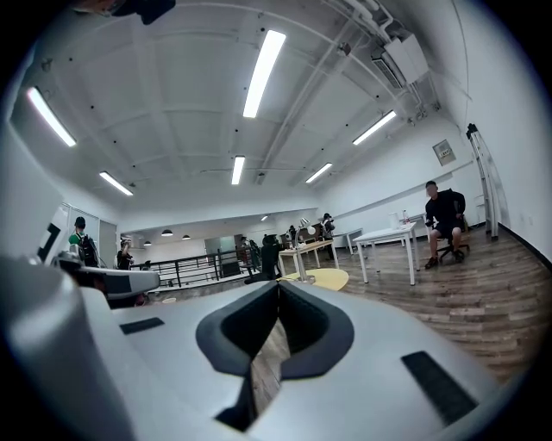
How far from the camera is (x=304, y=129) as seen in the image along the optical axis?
283.1 centimetres

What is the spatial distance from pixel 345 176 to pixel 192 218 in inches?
221.23

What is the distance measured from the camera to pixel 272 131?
2887 mm

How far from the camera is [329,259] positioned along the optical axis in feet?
12.98

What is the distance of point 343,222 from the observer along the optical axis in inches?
193.35

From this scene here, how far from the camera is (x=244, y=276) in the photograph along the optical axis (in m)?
4.27

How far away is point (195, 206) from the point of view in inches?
156.66

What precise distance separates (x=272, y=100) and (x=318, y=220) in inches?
206.31

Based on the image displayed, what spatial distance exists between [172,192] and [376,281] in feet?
19.30

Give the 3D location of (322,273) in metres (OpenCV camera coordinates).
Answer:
(0.340, 0.438, 0.934)

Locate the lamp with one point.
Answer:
[298,243]

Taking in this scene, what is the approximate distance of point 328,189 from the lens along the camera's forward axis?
5326 mm

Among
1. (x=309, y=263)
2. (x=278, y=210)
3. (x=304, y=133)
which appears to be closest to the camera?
(x=304, y=133)

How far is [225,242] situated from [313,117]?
5811 mm

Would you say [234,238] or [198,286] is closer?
[198,286]

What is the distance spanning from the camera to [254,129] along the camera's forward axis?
9.020 ft

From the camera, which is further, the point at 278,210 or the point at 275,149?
the point at 278,210

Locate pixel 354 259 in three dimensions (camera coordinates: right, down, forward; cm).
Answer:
(207.0, 116.8, 317.3)
